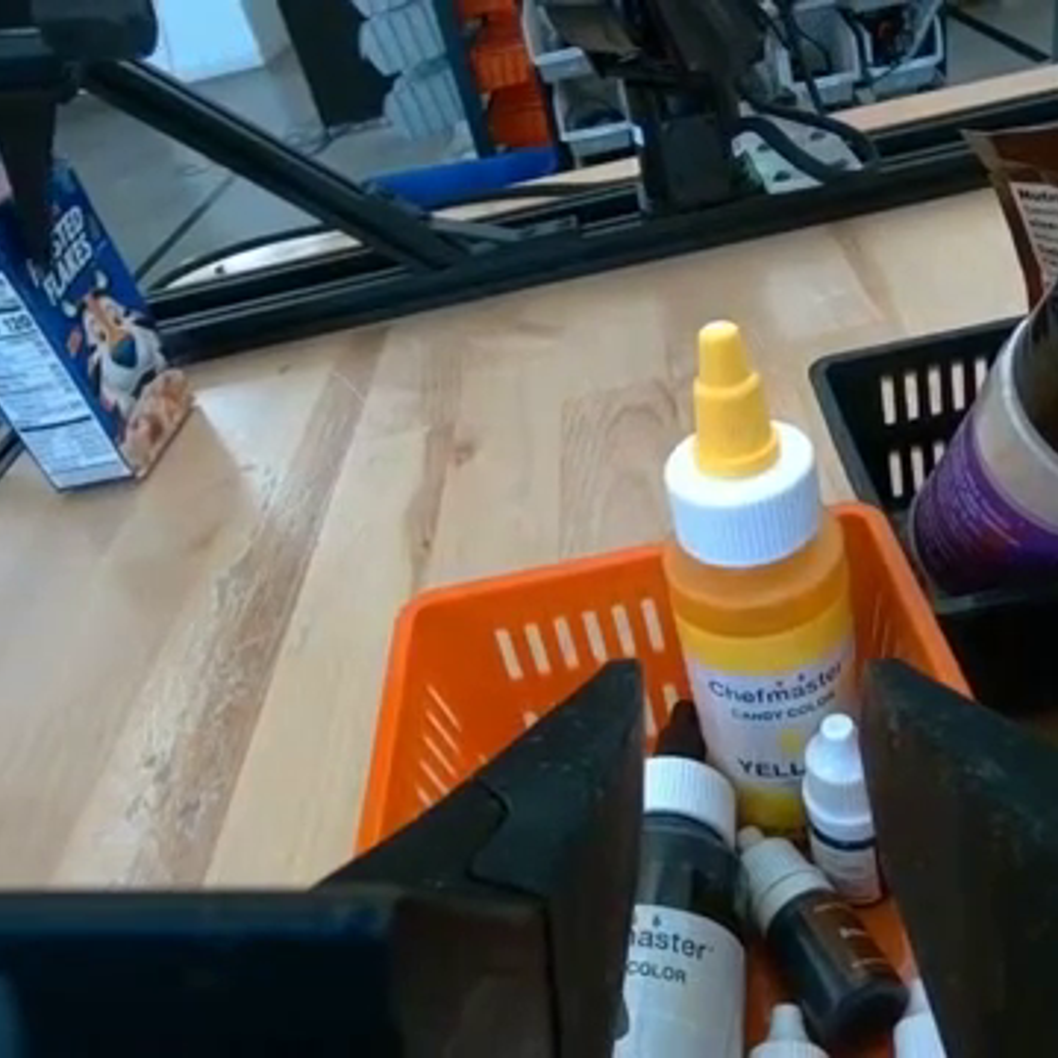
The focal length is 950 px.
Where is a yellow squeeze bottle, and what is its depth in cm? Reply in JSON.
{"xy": [753, 553], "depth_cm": 16.7}
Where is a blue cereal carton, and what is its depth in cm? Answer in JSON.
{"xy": [48, 324], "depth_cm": 37.1}
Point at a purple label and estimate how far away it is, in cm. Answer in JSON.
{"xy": [983, 542], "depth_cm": 20.1}
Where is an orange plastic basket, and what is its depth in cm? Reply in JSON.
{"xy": [506, 642], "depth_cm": 22.6}
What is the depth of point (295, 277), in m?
0.53
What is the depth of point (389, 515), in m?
0.36
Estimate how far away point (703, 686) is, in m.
0.19
